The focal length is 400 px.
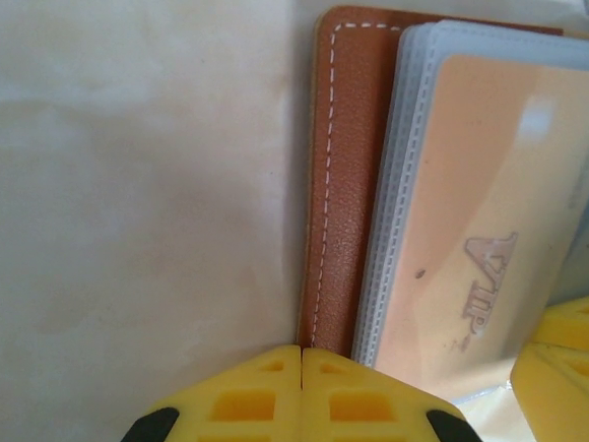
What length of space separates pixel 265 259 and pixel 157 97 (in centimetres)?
3.7

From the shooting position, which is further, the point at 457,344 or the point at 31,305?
the point at 457,344

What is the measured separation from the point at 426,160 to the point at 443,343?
0.050 m

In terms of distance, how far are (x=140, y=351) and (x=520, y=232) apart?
0.286ft

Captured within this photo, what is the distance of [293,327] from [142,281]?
0.036m

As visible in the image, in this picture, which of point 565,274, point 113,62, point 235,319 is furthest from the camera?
point 565,274

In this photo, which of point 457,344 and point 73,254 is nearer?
point 73,254

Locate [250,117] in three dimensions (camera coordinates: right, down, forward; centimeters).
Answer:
(-0.8, -1.9, 7.3)

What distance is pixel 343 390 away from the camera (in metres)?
0.070

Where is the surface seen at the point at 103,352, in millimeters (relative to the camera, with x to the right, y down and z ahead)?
(-37, 25, 76)

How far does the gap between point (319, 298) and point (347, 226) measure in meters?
0.017

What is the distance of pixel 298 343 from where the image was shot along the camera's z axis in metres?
0.091

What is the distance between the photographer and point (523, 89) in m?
0.075

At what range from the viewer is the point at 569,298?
12.9cm

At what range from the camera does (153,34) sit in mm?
63

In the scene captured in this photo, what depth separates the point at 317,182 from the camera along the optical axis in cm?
7.7

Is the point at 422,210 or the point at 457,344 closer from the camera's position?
the point at 422,210

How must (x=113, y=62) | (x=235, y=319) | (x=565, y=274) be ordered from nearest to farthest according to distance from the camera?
(x=113, y=62) < (x=235, y=319) < (x=565, y=274)

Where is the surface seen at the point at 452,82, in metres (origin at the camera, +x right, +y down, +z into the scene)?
(0.027, -0.024, 0.068)

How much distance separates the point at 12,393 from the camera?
7.2cm

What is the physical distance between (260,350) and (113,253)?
39 mm

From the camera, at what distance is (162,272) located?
0.249ft

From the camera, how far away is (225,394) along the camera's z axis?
7.0 cm
